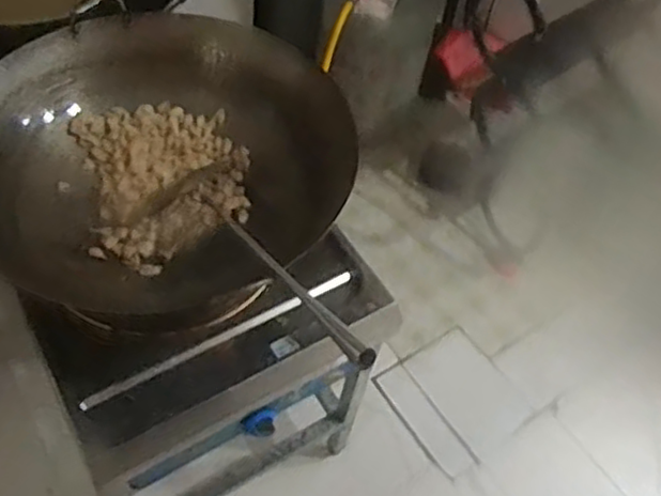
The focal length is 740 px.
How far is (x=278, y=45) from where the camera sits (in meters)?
1.254

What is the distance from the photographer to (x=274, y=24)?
2.523 metres

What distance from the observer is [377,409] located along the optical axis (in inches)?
72.37

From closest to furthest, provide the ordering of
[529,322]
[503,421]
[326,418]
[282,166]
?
[282,166] → [326,418] → [503,421] → [529,322]

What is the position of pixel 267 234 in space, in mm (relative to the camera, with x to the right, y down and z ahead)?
(-103, -23, 1203)

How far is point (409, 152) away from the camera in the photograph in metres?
2.329

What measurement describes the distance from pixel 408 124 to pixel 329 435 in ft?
3.397

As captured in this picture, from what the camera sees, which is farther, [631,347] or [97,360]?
[631,347]

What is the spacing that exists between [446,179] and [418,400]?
2.592 feet

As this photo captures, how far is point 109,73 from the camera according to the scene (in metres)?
1.269

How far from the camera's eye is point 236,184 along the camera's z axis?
125.0 centimetres

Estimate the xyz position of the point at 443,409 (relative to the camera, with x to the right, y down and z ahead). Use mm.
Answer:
(277, 397, 1886)

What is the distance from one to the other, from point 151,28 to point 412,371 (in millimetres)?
1116

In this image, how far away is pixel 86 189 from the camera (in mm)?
1197

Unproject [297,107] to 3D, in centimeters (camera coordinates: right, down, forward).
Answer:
(-5.5, -23.6, 121.5)

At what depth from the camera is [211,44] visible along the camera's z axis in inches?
50.41

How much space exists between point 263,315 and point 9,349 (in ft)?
3.038

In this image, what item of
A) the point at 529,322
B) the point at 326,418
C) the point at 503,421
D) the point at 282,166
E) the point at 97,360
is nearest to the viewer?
the point at 97,360

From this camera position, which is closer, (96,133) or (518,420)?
(96,133)

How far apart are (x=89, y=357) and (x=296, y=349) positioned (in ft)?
1.010

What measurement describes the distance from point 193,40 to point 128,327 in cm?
52.5

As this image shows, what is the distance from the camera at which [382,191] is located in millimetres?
2280

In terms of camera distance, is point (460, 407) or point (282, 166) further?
point (460, 407)
